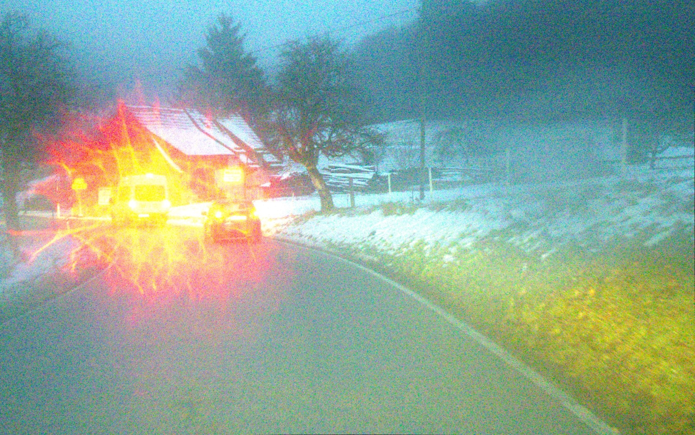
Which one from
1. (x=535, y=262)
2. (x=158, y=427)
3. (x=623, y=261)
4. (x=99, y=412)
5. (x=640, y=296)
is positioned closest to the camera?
(x=158, y=427)

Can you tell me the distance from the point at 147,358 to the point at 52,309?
21.9 ft

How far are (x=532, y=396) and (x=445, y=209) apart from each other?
20887 mm

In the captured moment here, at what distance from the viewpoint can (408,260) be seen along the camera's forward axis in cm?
2369

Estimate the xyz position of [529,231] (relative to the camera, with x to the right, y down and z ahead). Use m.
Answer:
(2.75, 0.26, 18.49)

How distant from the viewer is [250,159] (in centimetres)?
6006

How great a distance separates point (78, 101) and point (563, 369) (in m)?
56.0

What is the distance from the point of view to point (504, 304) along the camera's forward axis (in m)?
14.5

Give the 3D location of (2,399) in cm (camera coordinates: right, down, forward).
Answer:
(-255, 137, 921)

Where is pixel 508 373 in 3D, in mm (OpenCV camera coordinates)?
(1363, 1328, 10354)

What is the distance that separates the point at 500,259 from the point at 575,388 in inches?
308

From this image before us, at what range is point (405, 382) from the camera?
988 centimetres

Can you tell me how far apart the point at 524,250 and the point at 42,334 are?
6476mm

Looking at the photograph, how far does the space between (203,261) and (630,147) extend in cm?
4253

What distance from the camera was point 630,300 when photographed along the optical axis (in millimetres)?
10875

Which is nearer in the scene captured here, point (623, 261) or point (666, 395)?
point (666, 395)

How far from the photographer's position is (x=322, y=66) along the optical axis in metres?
47.2

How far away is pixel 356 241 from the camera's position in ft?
107

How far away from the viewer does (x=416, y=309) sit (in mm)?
16021

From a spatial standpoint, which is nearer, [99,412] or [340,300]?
[99,412]

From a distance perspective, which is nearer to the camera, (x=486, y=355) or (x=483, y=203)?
(x=486, y=355)

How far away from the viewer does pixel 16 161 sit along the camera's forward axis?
62507 mm

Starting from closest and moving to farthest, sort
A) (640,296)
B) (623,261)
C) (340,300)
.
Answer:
(640,296), (623,261), (340,300)
